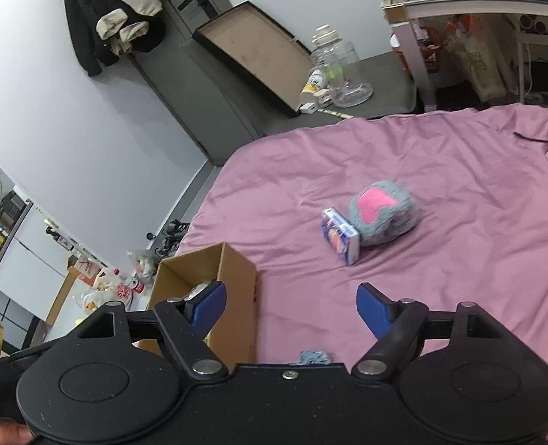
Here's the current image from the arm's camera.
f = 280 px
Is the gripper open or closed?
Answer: It is open.
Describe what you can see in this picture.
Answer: A black gripper with blue pads reaches over a table with a pink cover, which holds a cardboard box, a small patterned box and a rounded grey and pink object, with a clear jar and other clutter in the background.
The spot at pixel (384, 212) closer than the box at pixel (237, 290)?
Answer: yes
